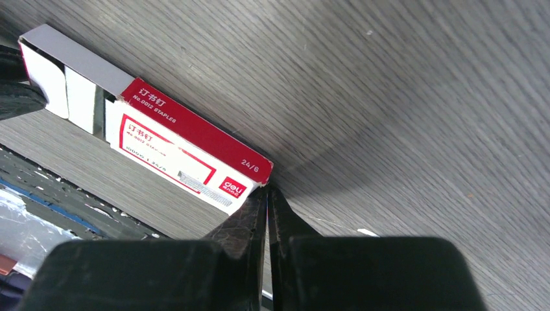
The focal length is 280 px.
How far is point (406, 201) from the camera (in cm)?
12.7
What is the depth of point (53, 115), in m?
0.15
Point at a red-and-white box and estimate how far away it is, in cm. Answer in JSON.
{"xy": [157, 133], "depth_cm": 11.3}
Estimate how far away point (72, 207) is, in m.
0.24
